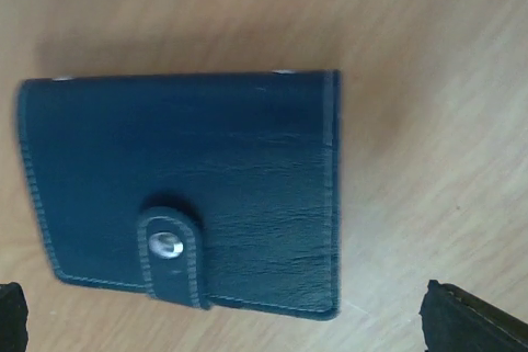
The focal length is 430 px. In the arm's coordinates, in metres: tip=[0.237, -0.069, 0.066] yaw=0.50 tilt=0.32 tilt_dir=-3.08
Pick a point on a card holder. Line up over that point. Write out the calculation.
Card holder: at (183, 189)
Spot straight below the gripper: (258, 232)
Offset right in the picture ≈ -0.022 m
Offset up in the picture ≈ 0.012 m
Picture right, in the arm's axes = (cos(yaw), sin(yaw)) = (cos(0.50), sin(0.50)) = (0.878, 0.479)
Picture up, in the arm's axes = (-sin(yaw), cos(yaw)) = (-0.479, 0.878)
Move = offset right × picture right + offset up × picture up = -0.022 × (0.878, 0.479) + 0.012 × (-0.479, 0.878) = (-0.025, 0.000) m
Target = tip + move = (0.237, -0.069) + (-0.025, 0.000) = (0.212, -0.069) m
Distance to move = √((-0.025)² + 0.000²) = 0.025 m
Lined up to begin with (within 0.02 m)? 0.025 ≥ 0.02, so no
